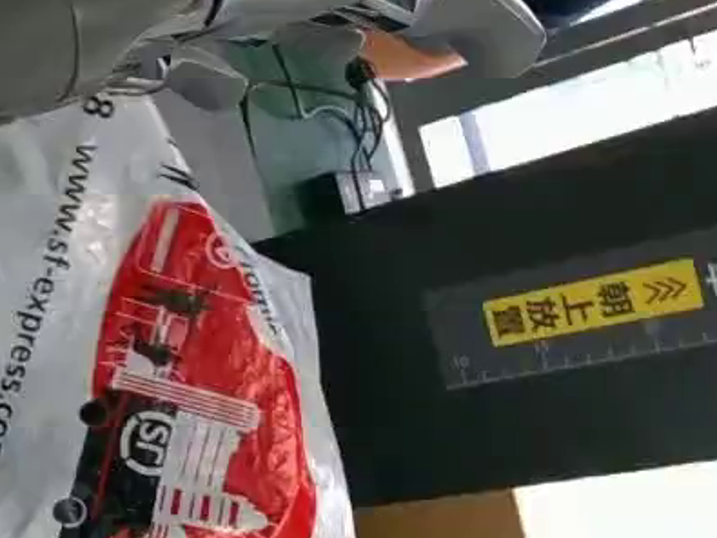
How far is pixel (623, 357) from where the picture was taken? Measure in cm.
Somewhere near 37 cm.
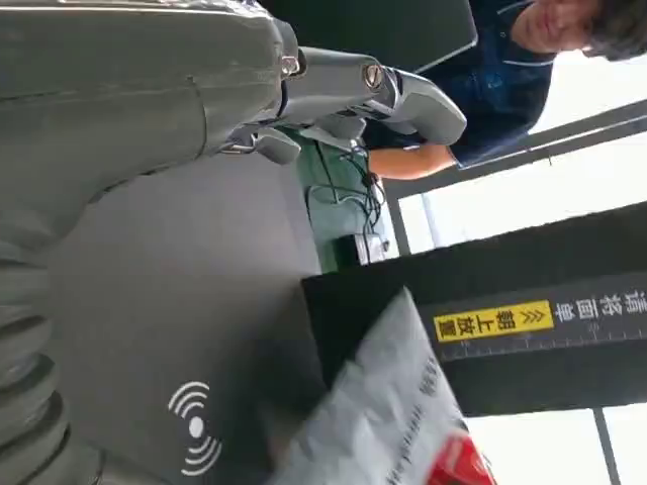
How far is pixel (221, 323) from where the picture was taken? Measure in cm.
Somewhere near 33 cm.
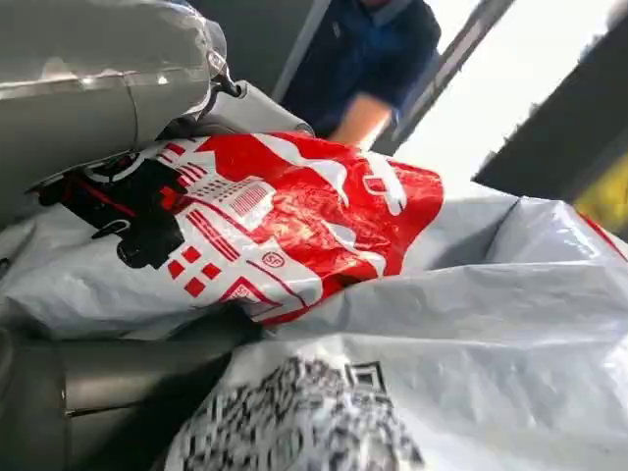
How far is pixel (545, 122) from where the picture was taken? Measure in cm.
Somewhere near 28 cm.
